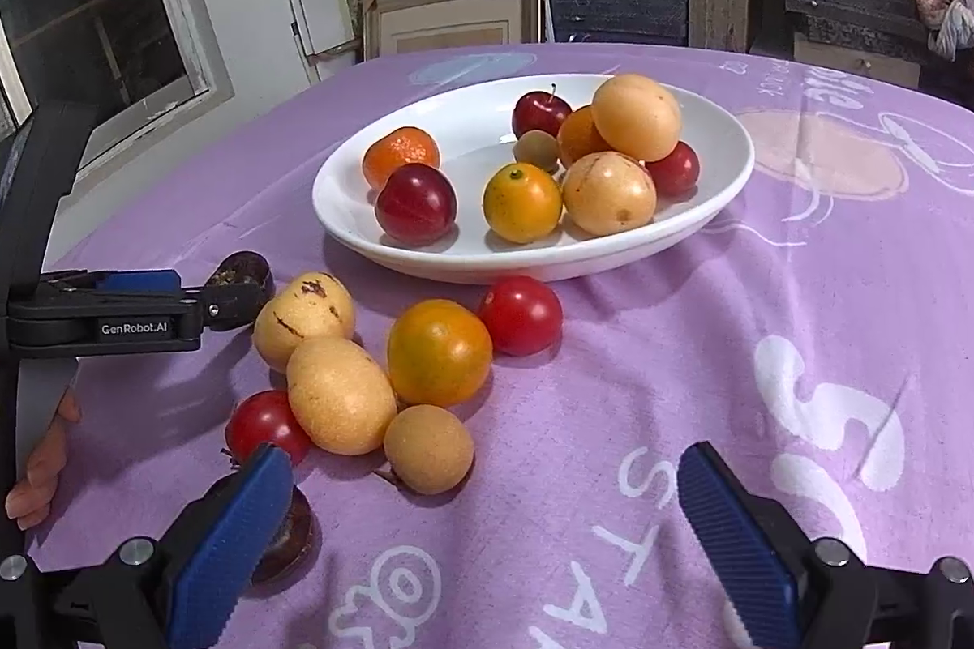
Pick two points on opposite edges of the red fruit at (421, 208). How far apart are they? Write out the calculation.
Real size: about 3.9 cm
Edge pixels: (385, 184), (450, 227)
Size in the image = sqrt((450 - 385)^2 + (227 - 184)^2) = 78 px
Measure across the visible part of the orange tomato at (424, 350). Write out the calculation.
Real size: about 3.6 cm
Edge pixels: (387, 347), (491, 358)
Size in the image = sqrt((491 - 387)^2 + (358 - 347)^2) = 105 px
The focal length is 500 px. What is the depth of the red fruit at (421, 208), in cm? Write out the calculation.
Distance from the camera = focal length * real size / size in the image = 500 * 3.9 / 78 = 25.0 cm
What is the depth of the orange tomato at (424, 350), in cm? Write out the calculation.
Distance from the camera = focal length * real size / size in the image = 500 * 3.6 / 105 = 17.1 cm
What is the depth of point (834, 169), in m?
0.275
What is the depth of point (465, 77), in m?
0.550
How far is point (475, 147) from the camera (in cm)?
34.9
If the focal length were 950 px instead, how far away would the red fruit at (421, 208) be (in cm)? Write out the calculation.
Distance from the camera = focal length * real size / size in the image = 950 * 3.9 / 78 = 47.5 cm
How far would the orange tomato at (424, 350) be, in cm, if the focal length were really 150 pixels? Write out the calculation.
Distance from the camera = focal length * real size / size in the image = 150 * 3.6 / 105 = 5.1 cm
